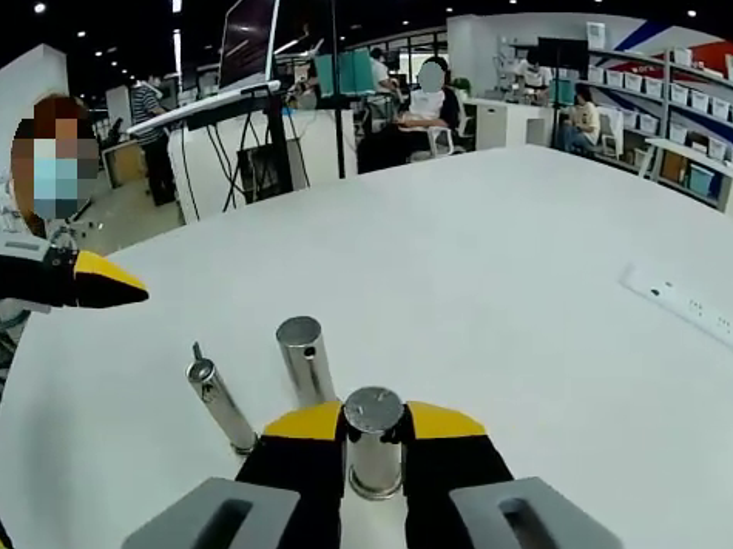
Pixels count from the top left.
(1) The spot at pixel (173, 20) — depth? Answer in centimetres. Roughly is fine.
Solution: 290cm
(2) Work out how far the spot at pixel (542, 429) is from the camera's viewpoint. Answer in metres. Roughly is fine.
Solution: 0.15m
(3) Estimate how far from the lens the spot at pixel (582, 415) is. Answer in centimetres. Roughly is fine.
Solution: 15cm
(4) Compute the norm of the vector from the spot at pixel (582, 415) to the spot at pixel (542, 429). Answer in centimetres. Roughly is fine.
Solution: 3cm
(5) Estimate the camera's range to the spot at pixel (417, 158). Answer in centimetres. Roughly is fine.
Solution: 220cm
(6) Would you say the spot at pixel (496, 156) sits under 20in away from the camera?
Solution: no
